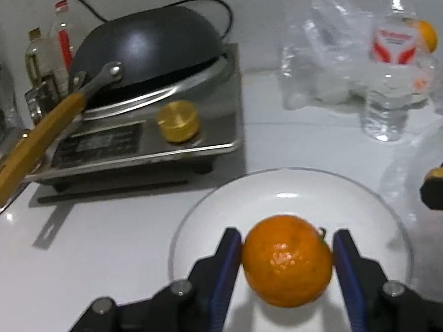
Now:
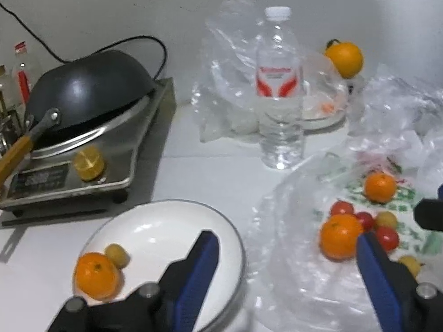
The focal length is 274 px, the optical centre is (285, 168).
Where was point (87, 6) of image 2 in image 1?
out of view
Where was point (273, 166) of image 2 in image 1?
[378, 137]
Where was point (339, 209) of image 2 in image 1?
out of view
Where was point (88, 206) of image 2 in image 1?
[161, 178]
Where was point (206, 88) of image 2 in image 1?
[298, 50]
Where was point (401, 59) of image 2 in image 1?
out of view
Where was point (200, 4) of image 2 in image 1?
out of view
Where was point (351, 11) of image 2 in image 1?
out of view
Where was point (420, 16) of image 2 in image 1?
out of view
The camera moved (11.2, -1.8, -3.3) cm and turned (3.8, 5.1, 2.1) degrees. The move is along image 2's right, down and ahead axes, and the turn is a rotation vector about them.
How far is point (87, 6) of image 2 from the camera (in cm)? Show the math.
In image 1: out of view, so can't triangulate
Depth by eye ≈ 46.6 cm
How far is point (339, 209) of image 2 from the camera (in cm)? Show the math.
In image 1: out of view, so can't triangulate
Depth by eye ≈ 29.6 cm
